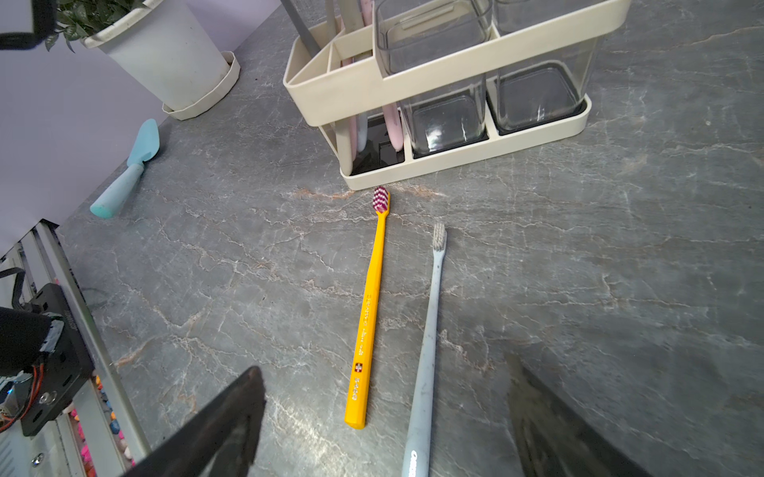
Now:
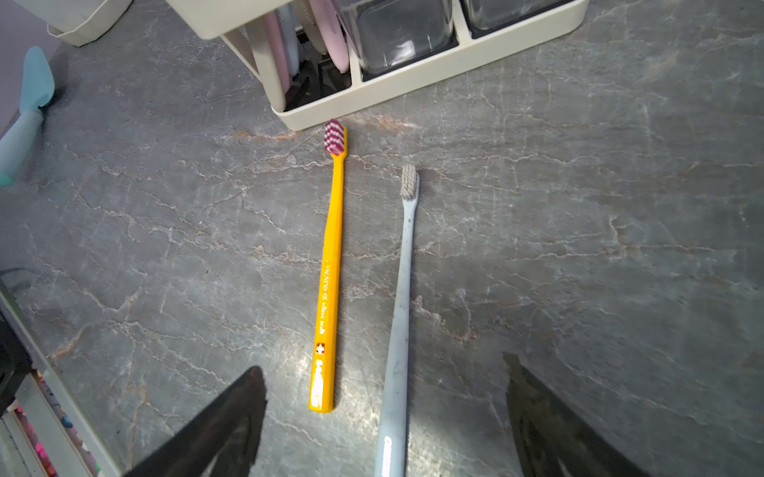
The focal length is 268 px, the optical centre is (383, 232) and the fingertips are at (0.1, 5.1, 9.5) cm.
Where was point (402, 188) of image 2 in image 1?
[433, 241]
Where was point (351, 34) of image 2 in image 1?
[408, 124]
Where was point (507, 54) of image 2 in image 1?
[521, 149]
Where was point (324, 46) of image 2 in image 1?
[387, 131]
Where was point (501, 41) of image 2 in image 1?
[518, 139]
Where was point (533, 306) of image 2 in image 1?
[542, 344]
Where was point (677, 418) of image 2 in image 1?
[672, 451]
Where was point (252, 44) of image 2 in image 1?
[336, 127]
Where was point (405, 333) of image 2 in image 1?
[432, 359]
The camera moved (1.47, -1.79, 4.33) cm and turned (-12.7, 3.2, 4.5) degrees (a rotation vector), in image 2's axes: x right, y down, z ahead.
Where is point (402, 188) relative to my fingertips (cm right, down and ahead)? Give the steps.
Match in image 1: (433, 241)
Lens distortion: small
Corrected for the turn = (433, 241) rotated by (12.7, -3.2, -4.5) degrees = (417, 178)
Shift in x = 417 − 402 = 15 px
Pixels from centre = 417 − 383 = 34 px
Depth = (focal length × move right − pixels from centre × move ahead) / shift = (268 × 1.47 − 34 × 4.33) / 15 = (393.96 − 147.22) / 15 = 246.74 / 15 = 16.4 cm
Right of the camera ≈ 1.1 cm
Down from the camera ≈ -2.5 cm
Offset = (right, down, depth) − fingertips = (1.1, -2.5, 16.4) − (0.1, 5.1, 9.5) = (1.0, -7.6, 6.9) cm
Between the fingers? no
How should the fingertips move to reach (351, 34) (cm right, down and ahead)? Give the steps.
Match in image 1: (408, 124)
Lens distortion: small, but non-square pixels can throw off triangulation
Depth ≈ 18.0 cm
Right of the camera ≈ -2.2 cm
Down from the camera ≈ -12.4 cm
Offset = (right, down, depth) − fingertips = (-2.2, -12.4, 18.0) − (0.1, 5.1, 9.5) = (-2.3, -17.5, 8.5) cm
Between the fingers? no
